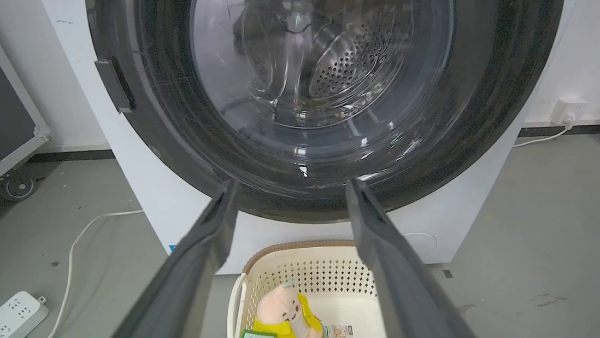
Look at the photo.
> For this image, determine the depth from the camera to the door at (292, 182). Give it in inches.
15.5 inches
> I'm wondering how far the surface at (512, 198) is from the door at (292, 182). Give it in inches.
29.3 inches
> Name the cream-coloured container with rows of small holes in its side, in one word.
Basket
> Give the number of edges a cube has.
12 edges
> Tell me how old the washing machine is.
I can't tell the washing machine's age from the photo.
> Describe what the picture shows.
A gripper's two dark fingers point toward a white front-loading washing machine with a dark round door, with a cream basket holding a plush toy on the grey floor in front of it.
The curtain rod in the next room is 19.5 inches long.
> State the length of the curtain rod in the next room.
19.5 inches
